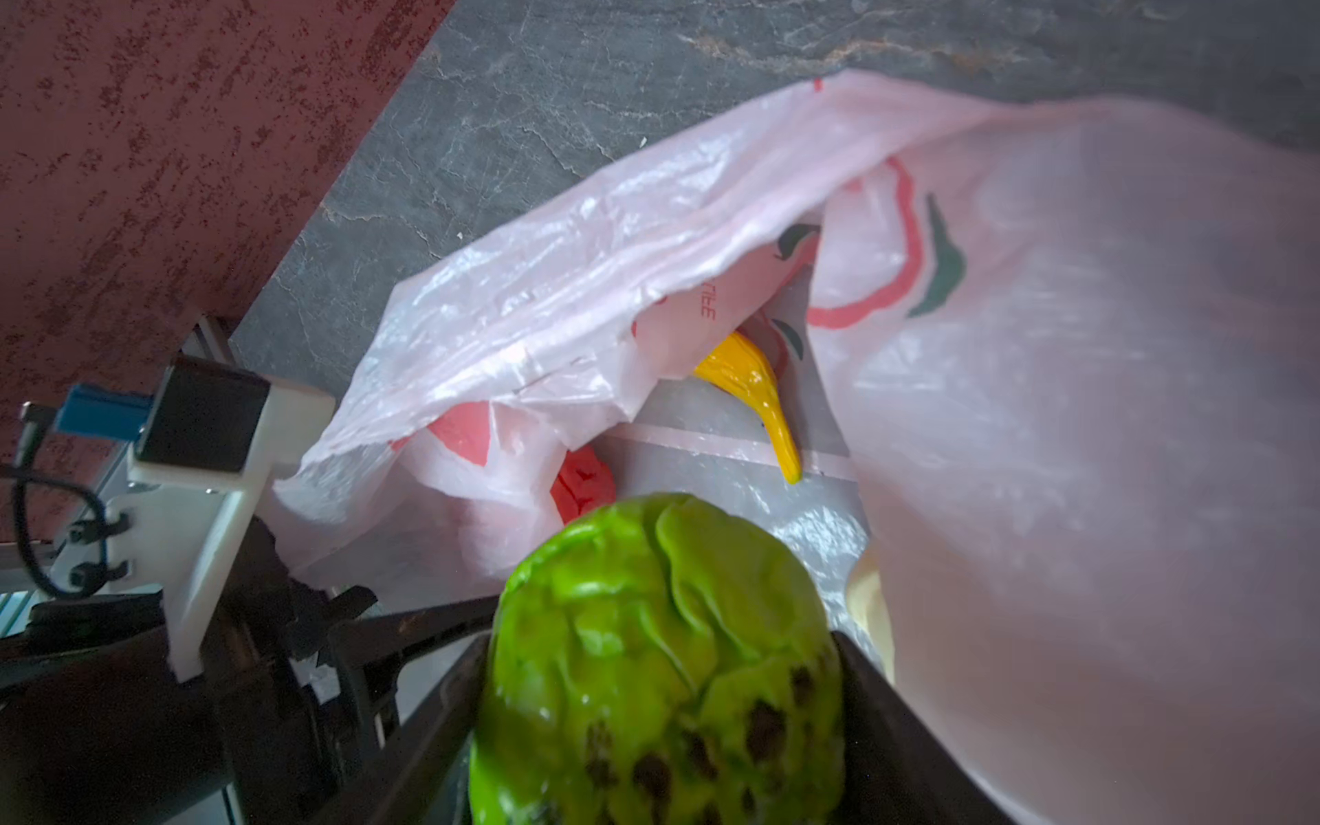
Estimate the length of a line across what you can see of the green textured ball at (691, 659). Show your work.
Physical span ≈ 5.9 cm
Endpoints: (489, 659), (838, 659)
Span in the image = 838 - 489 = 349 px
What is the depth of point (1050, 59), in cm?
21.1
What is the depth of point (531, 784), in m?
0.066
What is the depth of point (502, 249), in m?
0.113
